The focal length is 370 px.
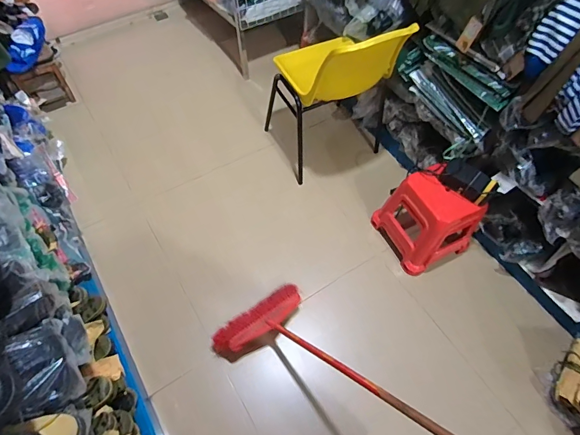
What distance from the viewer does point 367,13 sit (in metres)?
1.656

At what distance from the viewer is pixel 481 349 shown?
1461mm

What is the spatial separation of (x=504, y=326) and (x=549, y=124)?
817 millimetres

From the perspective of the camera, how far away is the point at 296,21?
2.454m

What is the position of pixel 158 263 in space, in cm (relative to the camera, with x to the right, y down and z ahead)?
(-57.0, 19.8, 161.3)

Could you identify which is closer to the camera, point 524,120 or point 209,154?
point 524,120

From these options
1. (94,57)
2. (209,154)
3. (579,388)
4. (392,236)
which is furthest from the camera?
(94,57)

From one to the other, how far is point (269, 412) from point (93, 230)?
1107mm

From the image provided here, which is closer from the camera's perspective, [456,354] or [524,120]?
[524,120]

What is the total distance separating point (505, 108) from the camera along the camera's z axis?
1.234 meters

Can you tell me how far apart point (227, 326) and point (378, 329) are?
0.620 m

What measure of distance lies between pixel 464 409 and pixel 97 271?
1.566 meters

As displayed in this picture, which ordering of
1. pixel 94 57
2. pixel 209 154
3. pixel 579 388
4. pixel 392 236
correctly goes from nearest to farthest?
pixel 579 388
pixel 392 236
pixel 209 154
pixel 94 57

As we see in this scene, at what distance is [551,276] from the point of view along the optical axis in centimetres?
148.7

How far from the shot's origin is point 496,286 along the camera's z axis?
63.86 inches

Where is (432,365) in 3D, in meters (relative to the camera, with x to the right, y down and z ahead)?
(0.560, 0.583, 1.468)

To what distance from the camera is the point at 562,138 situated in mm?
1185

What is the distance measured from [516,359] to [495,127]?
90.8 cm

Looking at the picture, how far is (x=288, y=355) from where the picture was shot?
1400mm

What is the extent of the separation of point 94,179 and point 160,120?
514 mm

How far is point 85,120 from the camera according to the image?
2.075m

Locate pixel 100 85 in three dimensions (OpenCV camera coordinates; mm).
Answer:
(-1122, -779, 2204)

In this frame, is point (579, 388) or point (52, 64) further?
point (52, 64)
